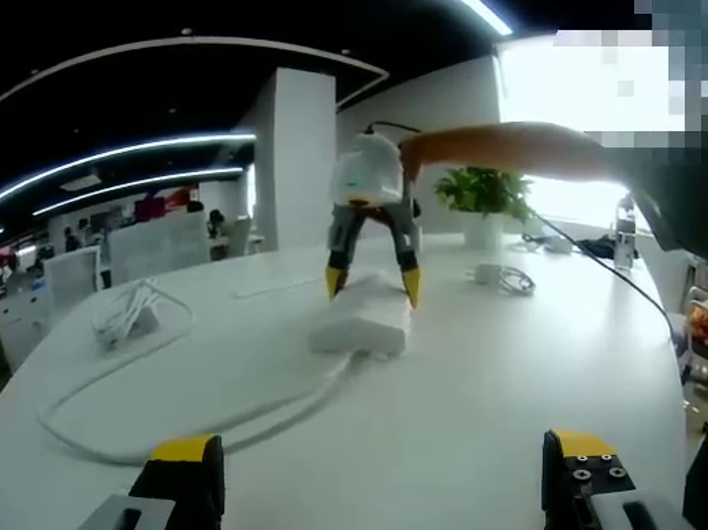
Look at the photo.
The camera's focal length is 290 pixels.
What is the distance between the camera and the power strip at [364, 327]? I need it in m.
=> 0.255
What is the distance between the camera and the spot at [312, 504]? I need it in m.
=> 0.099
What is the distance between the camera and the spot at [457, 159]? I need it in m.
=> 0.356
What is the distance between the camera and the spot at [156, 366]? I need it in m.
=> 0.235
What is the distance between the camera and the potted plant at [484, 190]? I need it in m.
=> 0.924
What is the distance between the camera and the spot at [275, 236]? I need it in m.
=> 2.836
